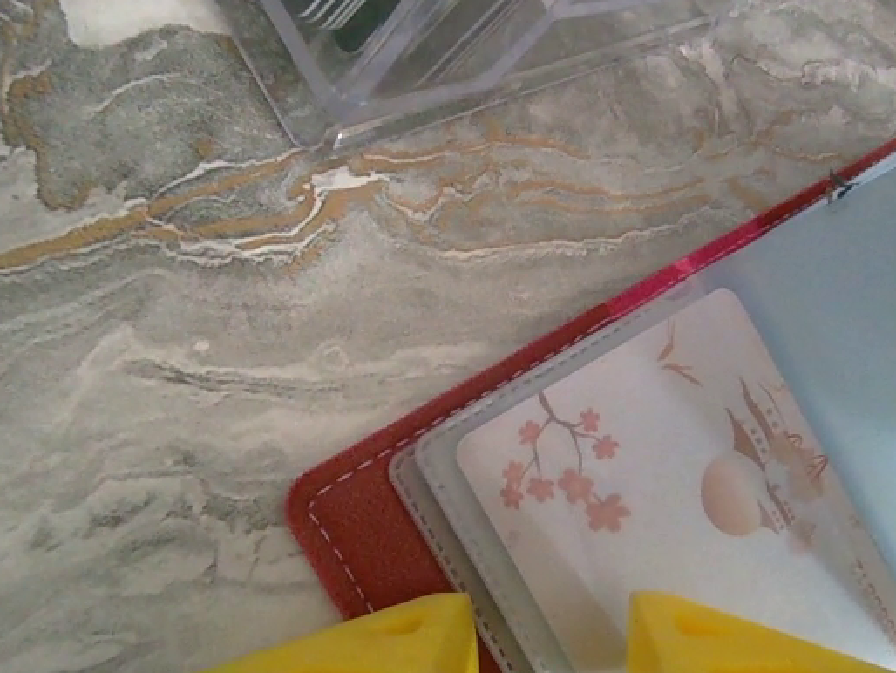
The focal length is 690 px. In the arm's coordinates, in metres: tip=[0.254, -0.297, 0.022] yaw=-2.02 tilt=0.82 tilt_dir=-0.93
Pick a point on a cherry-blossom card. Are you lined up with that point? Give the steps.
Cherry-blossom card: pixel (665, 468)
Where the gripper would land, going straight down: (541, 628)
Error right in the picture ~ 0.018 m
Error up in the picture ~ 0.022 m
Picture right, in the arm's axes = (cos(yaw), sin(yaw)) = (cos(-2.02), sin(-2.02)) = (-0.434, -0.901)
Picture up, in the arm's axes = (-sin(yaw), cos(yaw)) = (0.901, -0.434)
Move = error right * picture right + error up * picture up = 0.018 * (-0.434, -0.901) + 0.022 * (0.901, -0.434) = (0.012, -0.026) m
New position = tip + move = (0.254, -0.297) + (0.012, -0.026) = (0.266, -0.323) m
Length of the move = sqrt(0.012**2 + (-0.026)**2) = 0.029 m
Lined up (within 0.02 m)? 0.029 >= 0.02, so no
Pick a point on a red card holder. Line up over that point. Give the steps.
Red card holder: pixel (351, 523)
Where the gripper would land, going straight down: (541, 628)
Error right in the picture ~ -0.026 m
Error up in the picture ~ 0.013 m
Picture right, in the arm's axes = (cos(yaw), sin(yaw)) = (cos(-2.02), sin(-2.02)) = (-0.434, -0.901)
Picture up, in the arm's axes = (-sin(yaw), cos(yaw)) = (0.901, -0.434)
Move = error right * picture right + error up * picture up = -0.026 * (-0.434, -0.901) + 0.013 * (0.901, -0.434) = (0.023, 0.018) m
New position = tip + move = (0.254, -0.297) + (0.023, 0.018) = (0.277, -0.279) m
Length of the move = sqrt(0.023**2 + 0.018**2) = 0.029 m
Lined up to begin with (within 0.02 m)? 0.029 >= 0.02, so no
